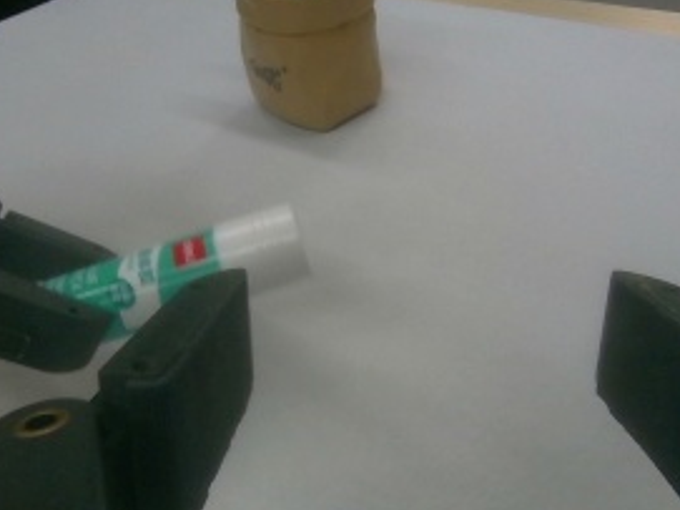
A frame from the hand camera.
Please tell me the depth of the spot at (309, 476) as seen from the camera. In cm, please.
17.5 centimeters.
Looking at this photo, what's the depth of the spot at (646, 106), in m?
0.301 meters.
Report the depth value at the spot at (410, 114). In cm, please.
32.5 centimeters.
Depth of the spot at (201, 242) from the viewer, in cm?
16.9 centimeters.
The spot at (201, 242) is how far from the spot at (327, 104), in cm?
16.3 centimeters.
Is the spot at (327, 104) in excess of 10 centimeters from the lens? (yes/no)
Yes.
